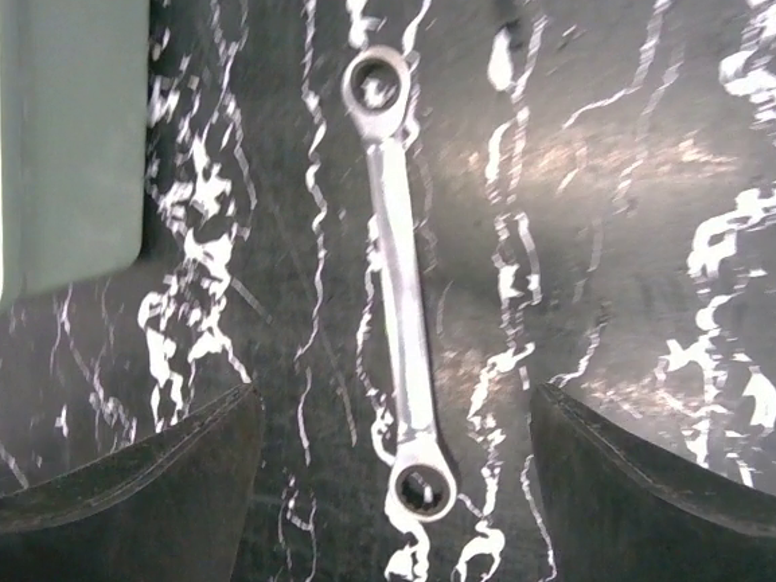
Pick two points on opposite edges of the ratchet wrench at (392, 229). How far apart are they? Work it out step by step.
Actual size: about 23.5 cm
Edge pixels: (372, 48), (425, 521)
Apparent size = sqrt((425 - 372)^2 + (521 - 48)^2) = 476 px
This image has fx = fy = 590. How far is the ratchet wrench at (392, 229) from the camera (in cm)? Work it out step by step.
Distance from the camera = focal length * actual size / apparent size = 590 * 23.5 / 476 = 29.1 cm
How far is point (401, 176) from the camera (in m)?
0.282
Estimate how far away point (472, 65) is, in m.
0.267
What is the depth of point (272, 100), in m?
0.291
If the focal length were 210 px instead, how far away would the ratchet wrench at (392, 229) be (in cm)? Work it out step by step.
Distance from the camera = focal length * actual size / apparent size = 210 * 23.5 / 476 = 10.4 cm
